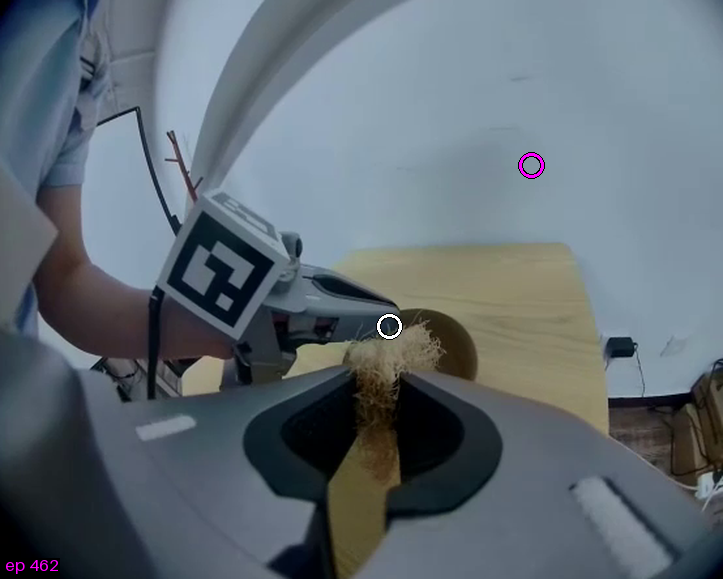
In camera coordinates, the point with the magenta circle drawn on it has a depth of 24.5 cm.
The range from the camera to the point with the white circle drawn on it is 18.6 cm.
